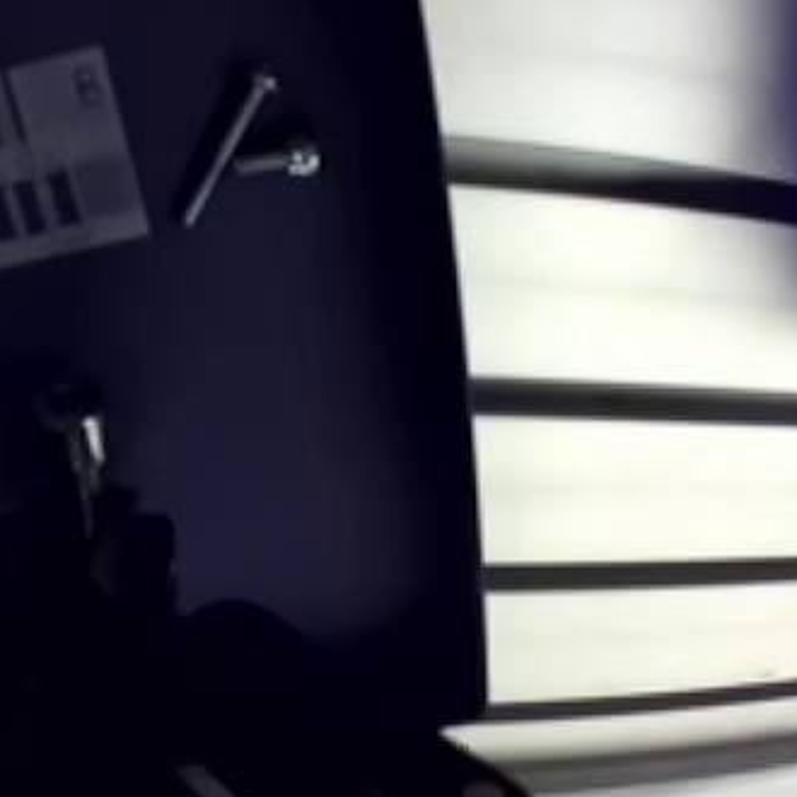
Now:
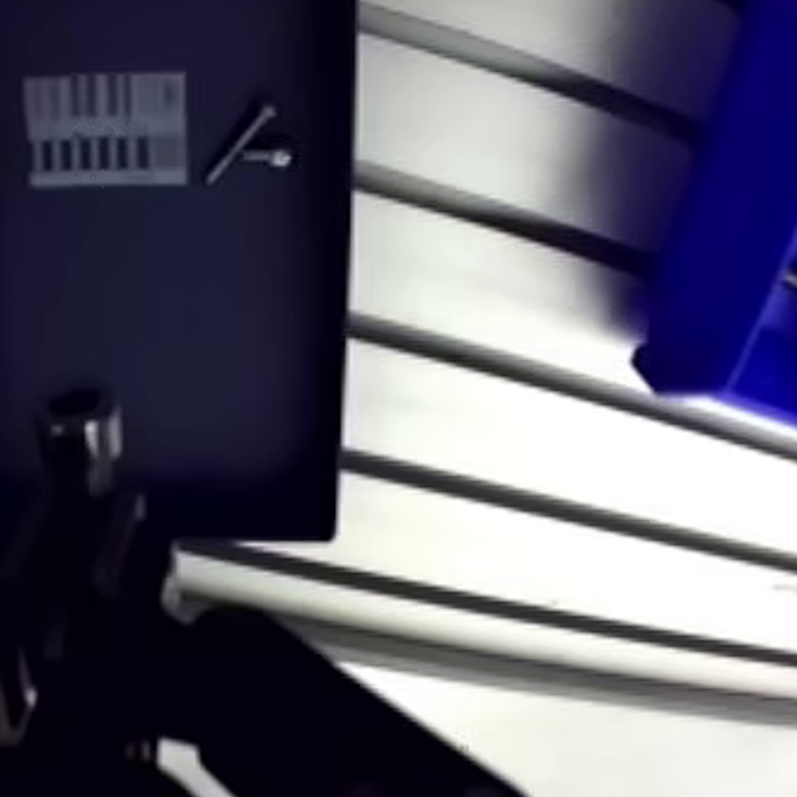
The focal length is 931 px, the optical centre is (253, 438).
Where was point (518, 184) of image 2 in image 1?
[682, 127]
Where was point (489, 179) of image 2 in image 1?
[639, 128]
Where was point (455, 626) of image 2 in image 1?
[643, 733]
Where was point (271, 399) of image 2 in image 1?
[358, 530]
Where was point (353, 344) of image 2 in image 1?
[479, 418]
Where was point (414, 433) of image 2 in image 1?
[571, 524]
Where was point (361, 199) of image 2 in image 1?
[457, 194]
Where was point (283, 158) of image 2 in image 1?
[307, 161]
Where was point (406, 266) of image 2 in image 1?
[531, 291]
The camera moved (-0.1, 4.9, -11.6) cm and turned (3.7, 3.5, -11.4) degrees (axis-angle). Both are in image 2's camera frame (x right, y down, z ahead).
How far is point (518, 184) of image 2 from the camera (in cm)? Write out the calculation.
Match in image 1: (682, 127)
Lens distortion: too large to triangulate
Depth ≈ 28.7 cm
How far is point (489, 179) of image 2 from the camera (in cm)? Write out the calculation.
Match in image 1: (639, 128)
Lens distortion: too large to triangulate
Depth ≈ 28.6 cm
